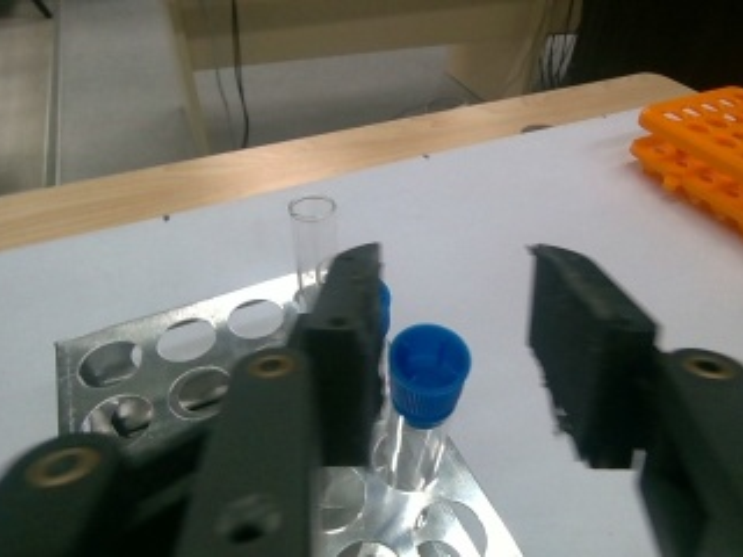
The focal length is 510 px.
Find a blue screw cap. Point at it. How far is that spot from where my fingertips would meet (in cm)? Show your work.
Where the fingertips would meet: pixel (450, 287), depth ≈ 11.2 cm
Blue screw cap: pixel (428, 351), depth ≈ 9.0 cm
Forward = object depth − fingertip depth = 9.0 − 11.2 = -2.2 cm
Right of the fingertips ≈ -0.6 cm
Down from the fingertips ≈ 1.1 cm
Distance = √(forward² + right² + down²) = √((-2.2)² + (-0.6)² + 1.1²) = 2.5 cm
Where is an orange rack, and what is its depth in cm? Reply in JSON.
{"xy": [716, 156], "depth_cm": 34.7}
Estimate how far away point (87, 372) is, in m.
0.156
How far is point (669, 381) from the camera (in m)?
0.068
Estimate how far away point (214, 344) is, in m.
0.167
